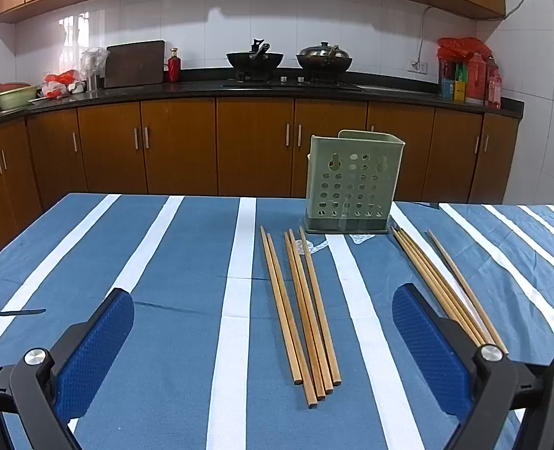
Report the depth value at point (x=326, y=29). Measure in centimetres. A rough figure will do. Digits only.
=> 175
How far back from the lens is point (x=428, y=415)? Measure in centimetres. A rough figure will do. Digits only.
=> 20
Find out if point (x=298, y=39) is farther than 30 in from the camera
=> yes
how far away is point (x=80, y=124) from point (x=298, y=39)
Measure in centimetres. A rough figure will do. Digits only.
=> 144
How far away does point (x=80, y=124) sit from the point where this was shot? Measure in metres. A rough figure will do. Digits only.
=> 1.35
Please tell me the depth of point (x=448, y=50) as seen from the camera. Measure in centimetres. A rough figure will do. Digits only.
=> 173
